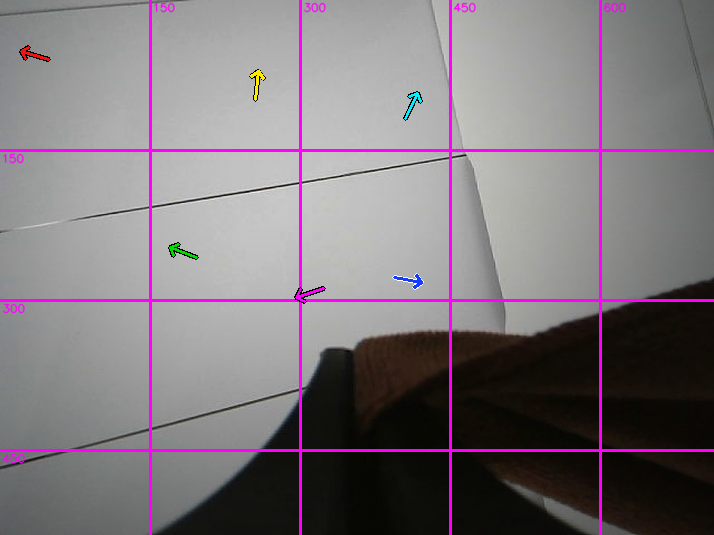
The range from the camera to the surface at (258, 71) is 31.8 inches.
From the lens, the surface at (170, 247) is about 30.3 inches away.
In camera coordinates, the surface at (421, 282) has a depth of 32.2 inches.
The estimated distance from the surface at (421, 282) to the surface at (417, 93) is 9.2 inches.
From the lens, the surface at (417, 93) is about 32.9 inches away.
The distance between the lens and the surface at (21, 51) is 30.2 inches.
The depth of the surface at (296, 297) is 31.1 inches.
